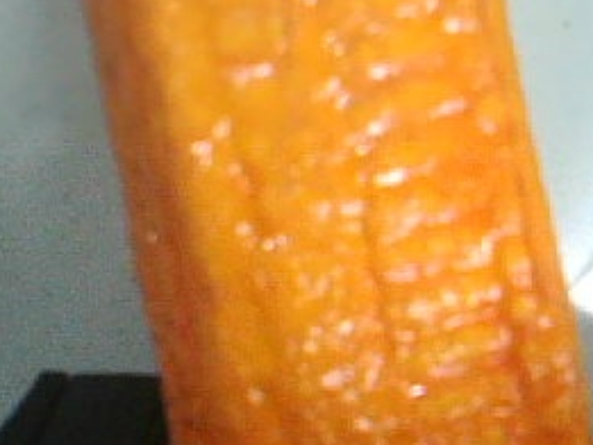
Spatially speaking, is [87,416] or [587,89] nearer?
[87,416]

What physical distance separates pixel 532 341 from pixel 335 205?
0.020 m

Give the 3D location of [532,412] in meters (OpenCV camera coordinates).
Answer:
(0.020, 0.016, 0.091)

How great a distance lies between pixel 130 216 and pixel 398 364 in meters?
0.025

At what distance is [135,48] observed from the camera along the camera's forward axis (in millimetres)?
88

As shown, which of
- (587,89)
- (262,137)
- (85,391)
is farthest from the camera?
(587,89)

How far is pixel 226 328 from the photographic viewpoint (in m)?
0.088

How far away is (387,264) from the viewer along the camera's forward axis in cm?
8.8

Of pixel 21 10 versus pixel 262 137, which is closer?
pixel 262 137

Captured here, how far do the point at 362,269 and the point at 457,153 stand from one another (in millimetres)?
13

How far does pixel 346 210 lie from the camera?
87mm

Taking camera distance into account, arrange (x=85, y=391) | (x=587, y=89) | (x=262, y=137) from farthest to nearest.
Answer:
(x=587, y=89)
(x=85, y=391)
(x=262, y=137)

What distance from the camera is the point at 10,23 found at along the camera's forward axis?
125 mm

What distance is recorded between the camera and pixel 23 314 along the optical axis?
0.419ft

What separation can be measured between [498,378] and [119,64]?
0.130ft

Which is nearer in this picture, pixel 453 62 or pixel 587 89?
pixel 453 62

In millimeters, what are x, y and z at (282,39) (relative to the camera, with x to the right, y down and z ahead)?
(-1, -14, 87)

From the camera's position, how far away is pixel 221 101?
0.086 m

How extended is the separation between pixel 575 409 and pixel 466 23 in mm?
34

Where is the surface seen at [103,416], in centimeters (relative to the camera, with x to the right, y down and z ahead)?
(-1.7, 1.8, 10.4)

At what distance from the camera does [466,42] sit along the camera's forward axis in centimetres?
9.1

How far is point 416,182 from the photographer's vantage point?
8.9cm
